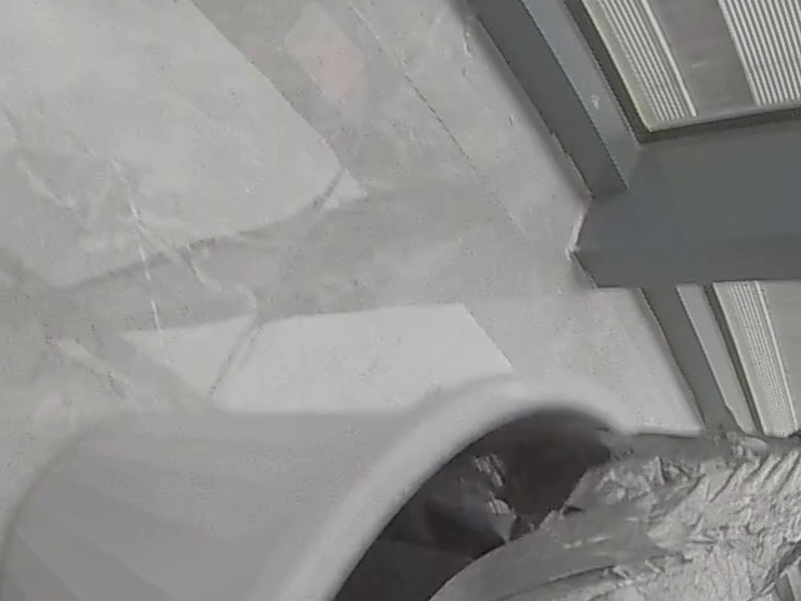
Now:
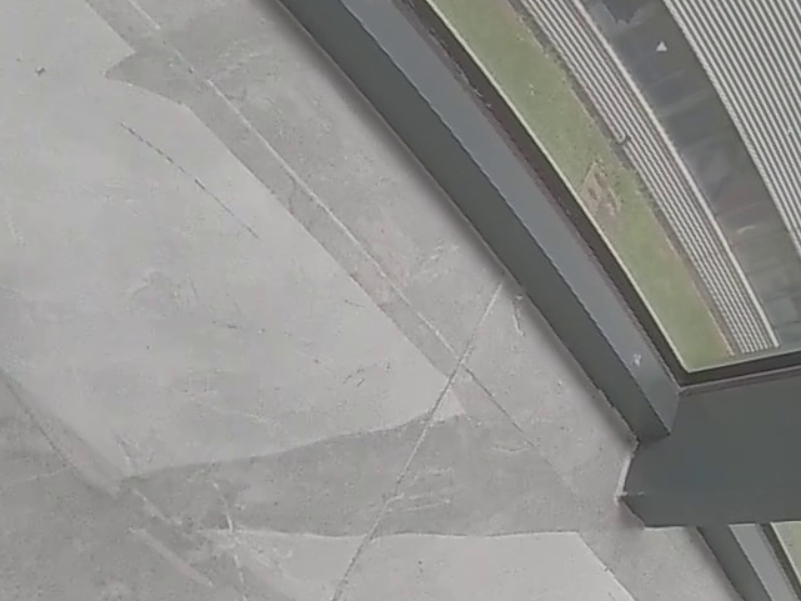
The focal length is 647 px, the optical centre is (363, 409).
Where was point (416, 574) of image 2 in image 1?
[351, 294]
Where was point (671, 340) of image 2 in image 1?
[633, 96]
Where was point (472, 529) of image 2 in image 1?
[414, 254]
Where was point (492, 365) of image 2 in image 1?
[438, 82]
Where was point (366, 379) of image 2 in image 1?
[295, 70]
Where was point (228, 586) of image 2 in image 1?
[131, 284]
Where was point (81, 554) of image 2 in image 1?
out of view
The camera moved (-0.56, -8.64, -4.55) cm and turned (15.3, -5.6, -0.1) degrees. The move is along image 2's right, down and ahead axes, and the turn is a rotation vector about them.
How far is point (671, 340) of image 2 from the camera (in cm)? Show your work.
Match in image 1: (633, 96)
Lens distortion: too large to triangulate
Depth ≈ 68.2 cm
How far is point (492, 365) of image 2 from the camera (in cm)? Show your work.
Match in image 1: (438, 82)
Lens distortion: too large to triangulate
Depth ≈ 57.2 cm
